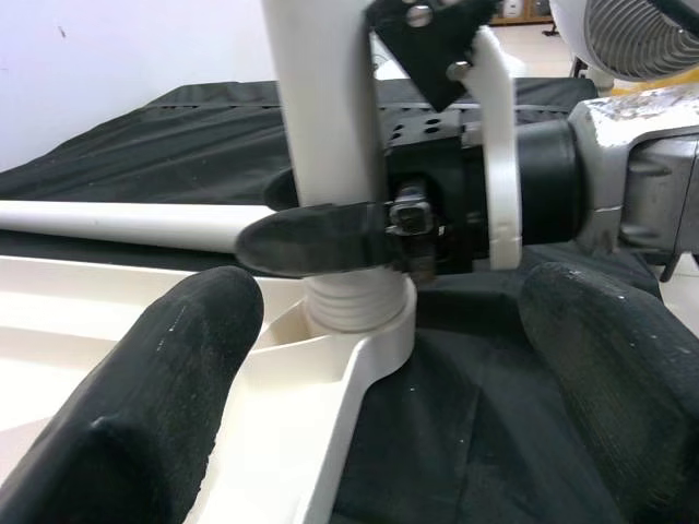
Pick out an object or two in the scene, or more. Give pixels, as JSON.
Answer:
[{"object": "fan", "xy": [634, 33]}]

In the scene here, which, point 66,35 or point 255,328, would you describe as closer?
point 255,328

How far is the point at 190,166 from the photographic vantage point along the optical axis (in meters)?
0.433

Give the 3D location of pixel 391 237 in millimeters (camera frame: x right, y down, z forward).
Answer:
(15, -5, 161)

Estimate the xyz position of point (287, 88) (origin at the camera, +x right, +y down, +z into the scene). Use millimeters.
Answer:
(-24, -62, 167)

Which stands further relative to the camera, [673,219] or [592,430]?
[673,219]

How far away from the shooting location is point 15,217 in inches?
13.44

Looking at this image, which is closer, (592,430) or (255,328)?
(592,430)

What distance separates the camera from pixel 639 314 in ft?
0.226

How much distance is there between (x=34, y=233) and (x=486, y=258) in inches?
13.97

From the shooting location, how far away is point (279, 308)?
0.235 metres

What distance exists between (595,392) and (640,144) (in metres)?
0.111

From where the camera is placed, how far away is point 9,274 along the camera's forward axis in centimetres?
27.3

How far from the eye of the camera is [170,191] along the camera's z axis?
1.272ft

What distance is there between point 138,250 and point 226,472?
20.2cm

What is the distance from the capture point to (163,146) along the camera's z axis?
1.587ft

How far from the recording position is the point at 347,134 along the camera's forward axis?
0.550ft
